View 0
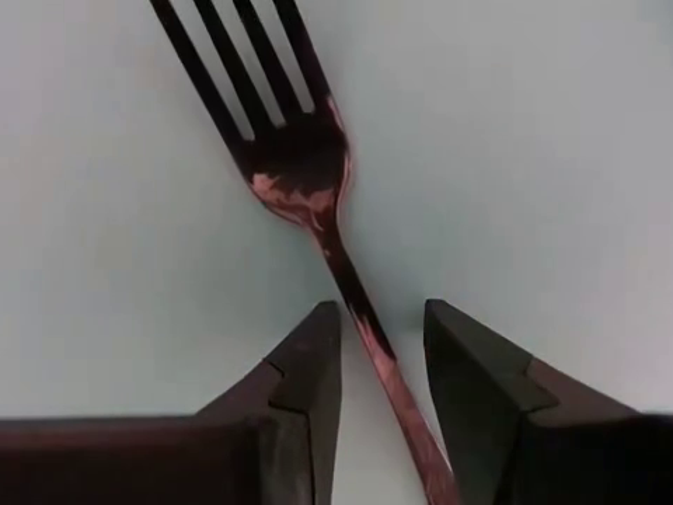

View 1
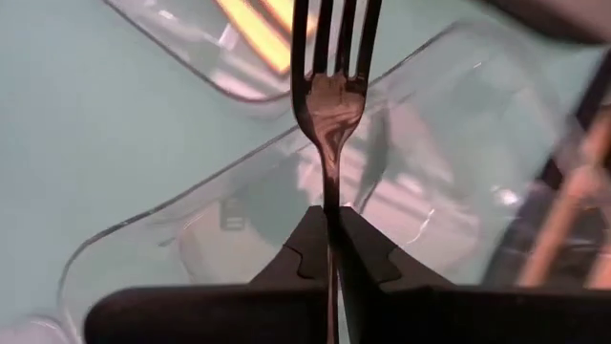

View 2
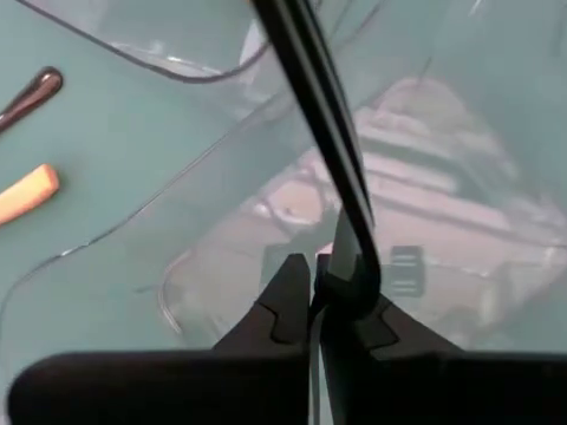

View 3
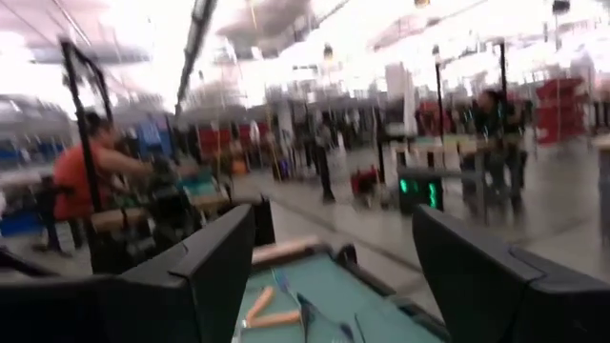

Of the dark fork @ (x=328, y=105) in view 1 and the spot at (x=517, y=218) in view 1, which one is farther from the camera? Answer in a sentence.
The farther one is the spot at (x=517, y=218) in view 1.
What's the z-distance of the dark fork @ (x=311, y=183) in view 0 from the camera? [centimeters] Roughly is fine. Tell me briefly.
Approximately 10 cm.
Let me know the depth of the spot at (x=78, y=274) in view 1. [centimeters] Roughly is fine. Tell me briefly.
Roughly 24 cm.
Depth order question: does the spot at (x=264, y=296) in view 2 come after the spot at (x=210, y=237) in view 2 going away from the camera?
no
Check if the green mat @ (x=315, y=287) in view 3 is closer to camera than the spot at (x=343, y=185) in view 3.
yes
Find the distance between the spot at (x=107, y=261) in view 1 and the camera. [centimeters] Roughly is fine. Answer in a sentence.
That's 24 cm.
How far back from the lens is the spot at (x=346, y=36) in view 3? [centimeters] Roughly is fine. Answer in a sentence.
The camera is 471 cm from the spot at (x=346, y=36) in view 3.
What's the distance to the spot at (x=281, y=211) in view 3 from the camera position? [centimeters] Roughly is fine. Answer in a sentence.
That's 463 cm.
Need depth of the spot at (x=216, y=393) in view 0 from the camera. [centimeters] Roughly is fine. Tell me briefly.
Depth: 11 cm.
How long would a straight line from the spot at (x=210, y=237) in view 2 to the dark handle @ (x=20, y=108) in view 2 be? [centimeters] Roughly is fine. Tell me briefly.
Straight line: 17 cm.
